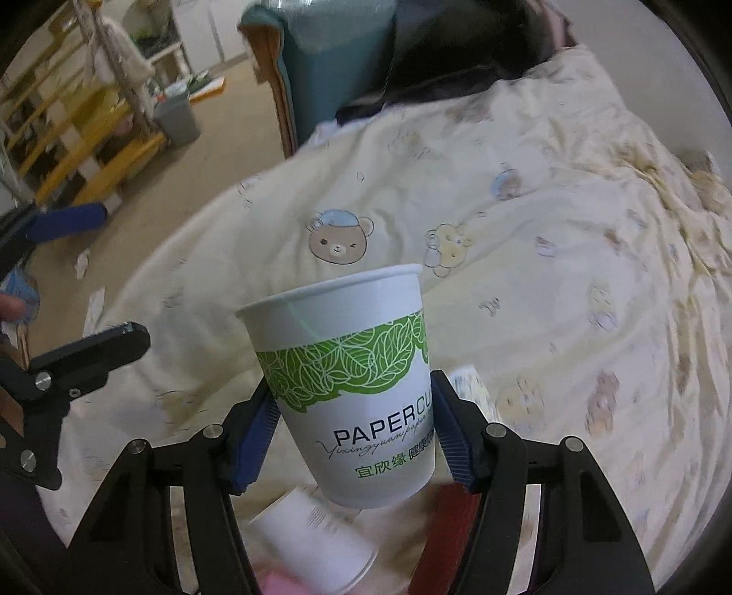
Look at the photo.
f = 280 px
[INFO] point 563,217 depth from viewpoint: 267 mm
[INFO] excess range of point 217,328 relative to point 285,503: 63 mm
[INFO] point 545,208 camera distance: 268 mm
[INFO] point 221,203 depth from viewpoint: 235 mm
[INFO] point 589,302 or point 540,410 in front: Point 540,410
[INFO] point 217,328 to point 540,410 straight line: 307 mm
[INFO] direct distance point 545,208–point 589,302: 123 mm
